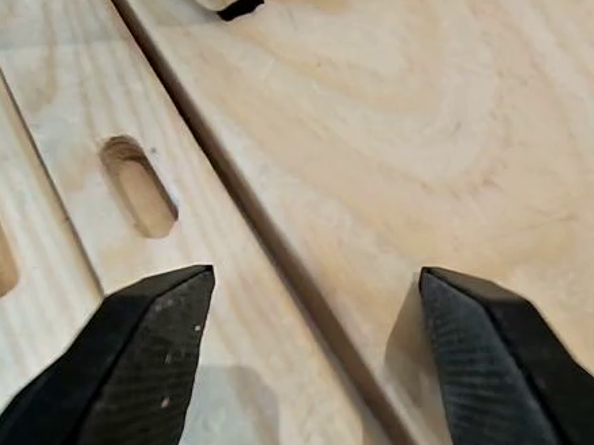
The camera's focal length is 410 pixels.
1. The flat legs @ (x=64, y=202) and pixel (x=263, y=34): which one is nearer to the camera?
flat legs @ (x=64, y=202)
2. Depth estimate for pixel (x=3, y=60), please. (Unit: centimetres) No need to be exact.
15
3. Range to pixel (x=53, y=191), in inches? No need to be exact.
5
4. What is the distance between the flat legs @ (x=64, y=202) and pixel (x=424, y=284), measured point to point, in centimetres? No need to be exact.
10
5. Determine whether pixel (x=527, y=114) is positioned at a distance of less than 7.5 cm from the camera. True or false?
False.
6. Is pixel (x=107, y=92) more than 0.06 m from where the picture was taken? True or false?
True.
